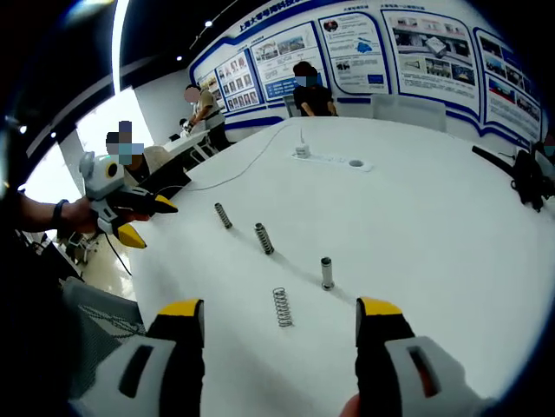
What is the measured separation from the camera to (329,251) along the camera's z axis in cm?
26.4

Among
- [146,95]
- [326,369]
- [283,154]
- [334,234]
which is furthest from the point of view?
[146,95]

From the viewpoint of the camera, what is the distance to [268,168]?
21.33 inches

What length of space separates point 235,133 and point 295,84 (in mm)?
1965

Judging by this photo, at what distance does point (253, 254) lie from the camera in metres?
0.296

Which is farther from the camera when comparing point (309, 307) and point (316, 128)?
point (316, 128)

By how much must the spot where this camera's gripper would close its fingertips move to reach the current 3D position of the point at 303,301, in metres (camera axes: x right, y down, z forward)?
(0.024, 0.047, 0.089)

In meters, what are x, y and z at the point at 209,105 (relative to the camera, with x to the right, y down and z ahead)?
(-0.927, -1.422, 1.930)

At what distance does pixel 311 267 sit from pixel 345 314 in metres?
0.086

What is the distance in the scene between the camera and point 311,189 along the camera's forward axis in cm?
39.9

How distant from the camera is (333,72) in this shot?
1598mm

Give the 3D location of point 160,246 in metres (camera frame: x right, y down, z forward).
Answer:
(-0.296, 0.076, 0.377)

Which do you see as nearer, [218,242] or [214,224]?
[218,242]

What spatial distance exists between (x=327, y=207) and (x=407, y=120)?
0.797 meters

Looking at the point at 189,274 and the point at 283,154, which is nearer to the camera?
the point at 189,274

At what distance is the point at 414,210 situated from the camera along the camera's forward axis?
0.274m

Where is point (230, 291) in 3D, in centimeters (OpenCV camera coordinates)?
(-7.5, 11.3, 24.8)

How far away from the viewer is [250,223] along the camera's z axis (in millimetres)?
360

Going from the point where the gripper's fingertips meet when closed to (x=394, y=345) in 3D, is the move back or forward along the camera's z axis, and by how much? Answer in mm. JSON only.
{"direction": "back", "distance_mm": 80}

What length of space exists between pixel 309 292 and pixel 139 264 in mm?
409

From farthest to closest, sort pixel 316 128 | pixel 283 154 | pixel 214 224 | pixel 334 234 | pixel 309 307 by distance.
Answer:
pixel 316 128
pixel 283 154
pixel 214 224
pixel 334 234
pixel 309 307

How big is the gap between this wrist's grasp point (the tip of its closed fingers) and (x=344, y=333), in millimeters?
107

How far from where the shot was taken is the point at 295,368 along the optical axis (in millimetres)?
148

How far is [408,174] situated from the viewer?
36.0cm

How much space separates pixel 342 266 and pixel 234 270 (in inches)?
6.51

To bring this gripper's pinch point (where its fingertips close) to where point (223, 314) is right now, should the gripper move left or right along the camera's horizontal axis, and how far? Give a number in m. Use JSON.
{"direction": "left", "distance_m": 0.085}

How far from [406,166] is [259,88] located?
2.907 meters
